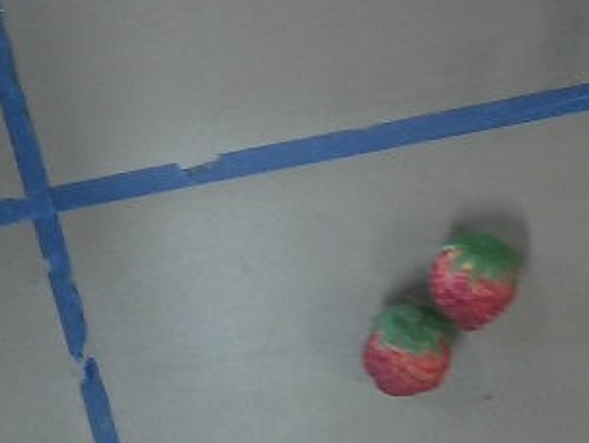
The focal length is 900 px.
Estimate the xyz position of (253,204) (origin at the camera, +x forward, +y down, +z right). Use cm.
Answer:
(34.4, -0.6, -1.5)

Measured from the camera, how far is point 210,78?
333mm

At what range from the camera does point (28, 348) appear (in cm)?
36.8

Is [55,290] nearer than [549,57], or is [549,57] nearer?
[549,57]

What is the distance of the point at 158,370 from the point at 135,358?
0.40 inches

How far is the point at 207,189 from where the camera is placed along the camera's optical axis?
1.128ft

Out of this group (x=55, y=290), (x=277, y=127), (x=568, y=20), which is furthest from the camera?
(x=55, y=290)

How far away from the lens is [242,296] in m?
0.35

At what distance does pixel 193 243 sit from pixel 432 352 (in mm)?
100

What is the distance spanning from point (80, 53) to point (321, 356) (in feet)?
0.48

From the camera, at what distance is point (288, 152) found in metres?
0.34

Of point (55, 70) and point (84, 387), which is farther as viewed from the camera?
point (84, 387)

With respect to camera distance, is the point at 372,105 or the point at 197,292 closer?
the point at 372,105

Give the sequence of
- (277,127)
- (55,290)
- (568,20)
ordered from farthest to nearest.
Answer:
(55,290), (277,127), (568,20)

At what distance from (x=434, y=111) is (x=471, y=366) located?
0.333 ft

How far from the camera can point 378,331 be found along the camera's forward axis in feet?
1.08

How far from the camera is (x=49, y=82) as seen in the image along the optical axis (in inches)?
13.38

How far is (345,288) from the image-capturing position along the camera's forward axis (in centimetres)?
34.8

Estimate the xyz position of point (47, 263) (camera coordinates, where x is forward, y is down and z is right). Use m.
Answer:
(0.358, 0.016, -0.094)

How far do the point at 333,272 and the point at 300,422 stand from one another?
63mm

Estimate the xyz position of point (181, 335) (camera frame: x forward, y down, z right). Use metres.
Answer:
(0.360, 0.044, -0.043)

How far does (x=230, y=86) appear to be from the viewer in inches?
13.10
